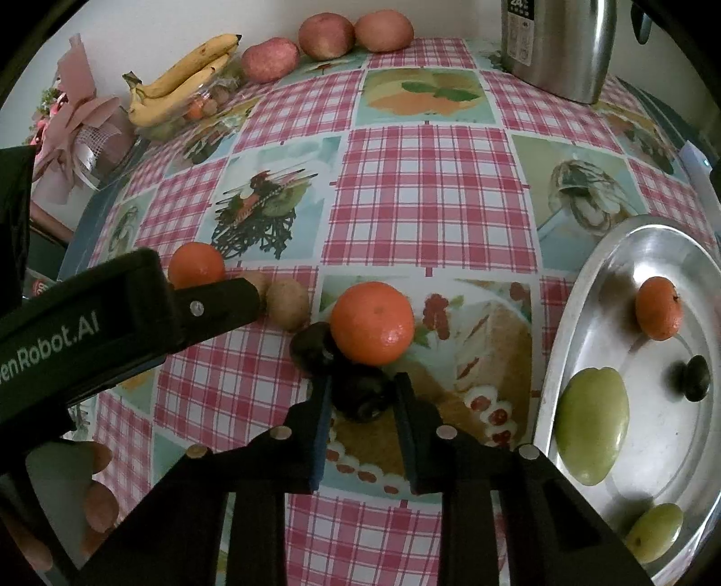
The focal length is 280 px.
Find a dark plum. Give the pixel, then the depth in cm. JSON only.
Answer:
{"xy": [360, 398], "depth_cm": 11.1}

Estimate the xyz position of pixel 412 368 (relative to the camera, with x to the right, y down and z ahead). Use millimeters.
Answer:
(25, 28, 128)

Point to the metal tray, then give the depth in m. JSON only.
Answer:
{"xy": [581, 280], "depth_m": 0.088}

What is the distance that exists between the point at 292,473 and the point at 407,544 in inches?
3.66

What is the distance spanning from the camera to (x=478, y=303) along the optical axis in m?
0.13

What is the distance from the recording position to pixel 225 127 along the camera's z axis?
242 millimetres

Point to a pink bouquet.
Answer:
(81, 131)

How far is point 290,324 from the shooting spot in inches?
5.39

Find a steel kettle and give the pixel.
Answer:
(559,45)

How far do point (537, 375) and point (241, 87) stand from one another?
0.48 meters

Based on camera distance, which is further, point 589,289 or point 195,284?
point 195,284

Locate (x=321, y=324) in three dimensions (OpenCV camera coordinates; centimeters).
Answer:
(-1.8, 0.7, 13.0)

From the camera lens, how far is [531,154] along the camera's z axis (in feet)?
0.47

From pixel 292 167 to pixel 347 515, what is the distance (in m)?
0.23

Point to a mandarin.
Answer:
[658,308]

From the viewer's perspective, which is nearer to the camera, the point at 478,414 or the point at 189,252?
the point at 478,414

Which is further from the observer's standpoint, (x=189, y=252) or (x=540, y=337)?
(x=189, y=252)

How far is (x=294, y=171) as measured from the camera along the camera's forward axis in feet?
0.61

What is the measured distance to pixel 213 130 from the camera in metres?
0.25

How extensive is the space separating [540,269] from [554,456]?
0.10 metres

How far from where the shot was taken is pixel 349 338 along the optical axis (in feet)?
0.37

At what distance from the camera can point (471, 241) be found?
0.453 feet
